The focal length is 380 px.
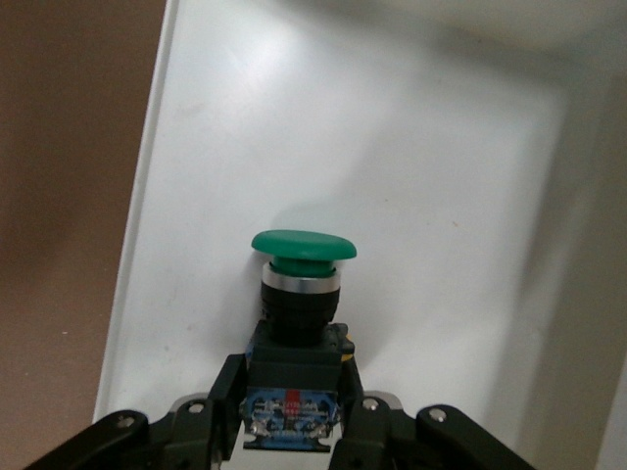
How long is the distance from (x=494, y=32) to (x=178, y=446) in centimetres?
19.0

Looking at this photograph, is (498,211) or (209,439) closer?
(209,439)

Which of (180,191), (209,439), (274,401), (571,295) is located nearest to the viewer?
(209,439)

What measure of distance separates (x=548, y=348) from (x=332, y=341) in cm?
11.9

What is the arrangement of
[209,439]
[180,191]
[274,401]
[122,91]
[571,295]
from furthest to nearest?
[122,91], [571,295], [180,191], [274,401], [209,439]

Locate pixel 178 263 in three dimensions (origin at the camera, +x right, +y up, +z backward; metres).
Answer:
(-0.057, -0.011, -0.158)

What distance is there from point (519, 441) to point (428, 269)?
0.104m

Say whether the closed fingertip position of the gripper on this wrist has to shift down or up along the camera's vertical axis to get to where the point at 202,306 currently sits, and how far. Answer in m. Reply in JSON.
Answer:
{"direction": "up", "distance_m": 0.030}

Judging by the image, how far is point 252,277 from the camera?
16.3cm

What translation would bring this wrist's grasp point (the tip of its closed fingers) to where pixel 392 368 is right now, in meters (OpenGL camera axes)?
(0.047, -0.002, -0.013)

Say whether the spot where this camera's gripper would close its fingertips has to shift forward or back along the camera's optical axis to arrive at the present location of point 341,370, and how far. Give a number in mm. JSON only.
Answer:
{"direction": "back", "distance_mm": 21}

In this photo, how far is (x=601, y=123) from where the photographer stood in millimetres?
173

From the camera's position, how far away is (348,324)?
0.171m

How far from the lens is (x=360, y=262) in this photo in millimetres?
168

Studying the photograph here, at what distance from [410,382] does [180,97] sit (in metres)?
0.161

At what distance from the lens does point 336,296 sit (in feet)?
0.445

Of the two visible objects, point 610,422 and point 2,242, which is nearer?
point 610,422

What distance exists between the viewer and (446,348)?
17.8 centimetres

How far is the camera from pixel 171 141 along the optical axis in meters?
0.151

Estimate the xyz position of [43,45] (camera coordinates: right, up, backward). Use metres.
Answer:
(-0.152, 0.107, -0.210)

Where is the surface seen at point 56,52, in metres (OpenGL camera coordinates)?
(-0.146, 0.104, -0.211)

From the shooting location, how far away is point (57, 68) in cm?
21.2

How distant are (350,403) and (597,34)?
18.3 centimetres

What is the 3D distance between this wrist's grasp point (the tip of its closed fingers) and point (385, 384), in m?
0.047

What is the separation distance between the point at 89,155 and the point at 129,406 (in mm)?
144

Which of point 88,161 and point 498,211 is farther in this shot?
point 88,161

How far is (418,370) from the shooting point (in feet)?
0.585
